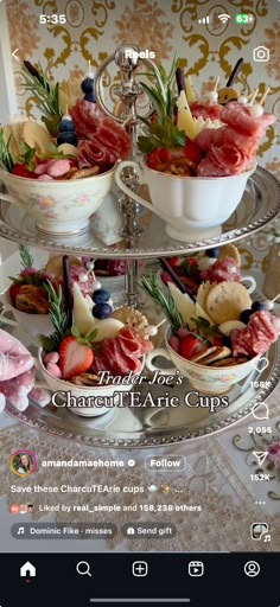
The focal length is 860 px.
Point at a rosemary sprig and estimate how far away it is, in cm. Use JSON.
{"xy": [43, 95], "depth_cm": 76.2}
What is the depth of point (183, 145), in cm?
69.7
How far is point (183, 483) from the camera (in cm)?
73.0
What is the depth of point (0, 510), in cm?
70.6
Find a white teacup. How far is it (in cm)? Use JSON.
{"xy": [188, 199], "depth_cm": 69.5}
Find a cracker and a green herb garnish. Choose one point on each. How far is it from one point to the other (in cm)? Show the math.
Cracker: pixel (227, 301), depth ≈ 77.4 cm
Green herb garnish: pixel (163, 112), depth ≈ 71.5 cm
Offset in the image plane ≈ 16.8 cm
Depth offset = 77.4 - 71.5 = 5.9 cm
Total distance = √(offset in the image plane² + depth offset²) = √(16.8² + 5.9²) = 17.8 cm
